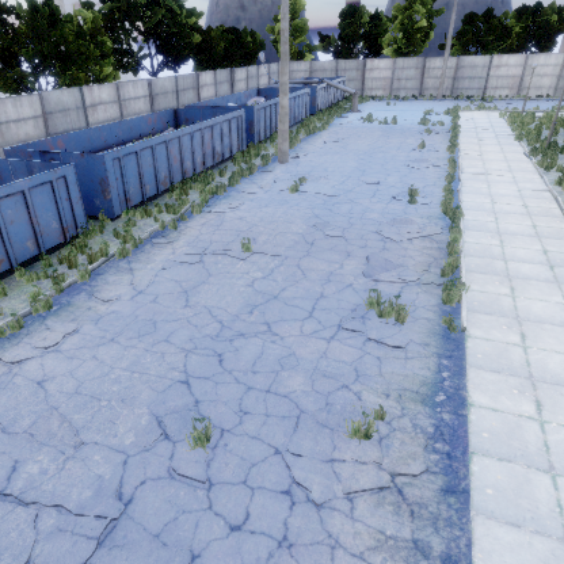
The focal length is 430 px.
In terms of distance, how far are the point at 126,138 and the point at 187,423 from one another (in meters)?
18.1

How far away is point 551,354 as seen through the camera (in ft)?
27.5

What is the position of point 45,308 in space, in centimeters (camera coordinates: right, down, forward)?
(-540, 60, 935)

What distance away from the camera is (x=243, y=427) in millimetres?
6541

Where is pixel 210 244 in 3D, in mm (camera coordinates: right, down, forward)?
(-2180, -1105, 12828)

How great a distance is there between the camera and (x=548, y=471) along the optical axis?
240 inches

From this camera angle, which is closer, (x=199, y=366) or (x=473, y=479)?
(x=473, y=479)

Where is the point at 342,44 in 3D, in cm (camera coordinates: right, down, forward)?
(667, -2753, 5202)

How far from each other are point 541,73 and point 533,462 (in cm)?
4720

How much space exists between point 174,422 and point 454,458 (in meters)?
4.05

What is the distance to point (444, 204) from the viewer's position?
1512 centimetres

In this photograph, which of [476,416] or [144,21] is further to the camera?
[144,21]

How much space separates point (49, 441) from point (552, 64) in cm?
5071

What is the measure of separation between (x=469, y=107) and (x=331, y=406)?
3743cm

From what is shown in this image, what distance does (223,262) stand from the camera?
11744mm

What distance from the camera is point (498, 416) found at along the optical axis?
6.95 meters

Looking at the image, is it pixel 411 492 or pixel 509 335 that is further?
pixel 509 335

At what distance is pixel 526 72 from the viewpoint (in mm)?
43332

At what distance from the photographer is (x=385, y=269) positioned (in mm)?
11381

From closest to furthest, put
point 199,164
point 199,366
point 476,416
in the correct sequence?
point 476,416 < point 199,366 < point 199,164

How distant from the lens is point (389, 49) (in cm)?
4859

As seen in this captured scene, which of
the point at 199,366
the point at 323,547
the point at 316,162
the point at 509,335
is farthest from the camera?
the point at 316,162

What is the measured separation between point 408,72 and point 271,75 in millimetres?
13824
